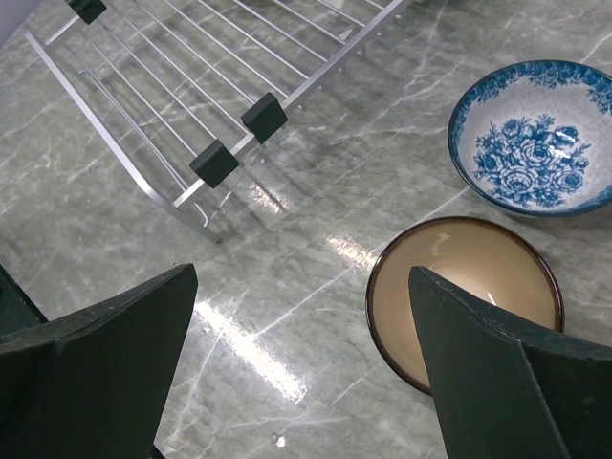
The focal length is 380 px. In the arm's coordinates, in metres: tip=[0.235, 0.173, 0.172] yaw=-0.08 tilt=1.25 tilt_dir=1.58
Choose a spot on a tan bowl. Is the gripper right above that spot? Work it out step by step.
Tan bowl: pixel (472, 252)
Spot straight below the gripper: (366, 321)
Error right in the image ≈ 0.080 m
Error up in the image ≈ 0.039 m
Image right, in the arm's axes = (cos(yaw), sin(yaw)) = (cos(-0.08), sin(-0.08)) = (0.997, -0.080)
Image up, in the arm's axes = (-sin(yaw), cos(yaw)) = (0.080, 0.997)
Move = error right * image right + error up * image up = 0.080 * (0.997, -0.080) + 0.039 * (0.080, 0.997) = (0.083, 0.032) m
Goal = tip + move = (0.235, 0.173) + (0.083, 0.032) = (0.318, 0.205) m
Distance to move = sqrt(0.083^2 + 0.032^2) = 0.089 m
Lined up (within 0.02 m)? 0.089 >= 0.02, so no
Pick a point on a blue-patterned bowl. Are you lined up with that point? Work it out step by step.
Blue-patterned bowl: pixel (530, 129)
Spot straight below the gripper: (366, 321)
Error right in the image ≈ 0.139 m
Error up in the image ≈ 0.142 m
Image right, in the arm's axes = (cos(yaw), sin(yaw)) = (cos(-0.08), sin(-0.08)) = (0.997, -0.080)
Image up, in the arm's axes = (-sin(yaw), cos(yaw)) = (0.080, 0.997)
Move = error right * image right + error up * image up = 0.139 * (0.997, -0.080) + 0.142 * (0.080, 0.997) = (0.150, 0.130) m
Goal = tip + move = (0.235, 0.173) + (0.150, 0.130) = (0.385, 0.303) m
Distance to move = sqrt(0.150^2 + 0.130^2) = 0.198 m
Lined up (within 0.02 m)? 0.198 >= 0.02, so no
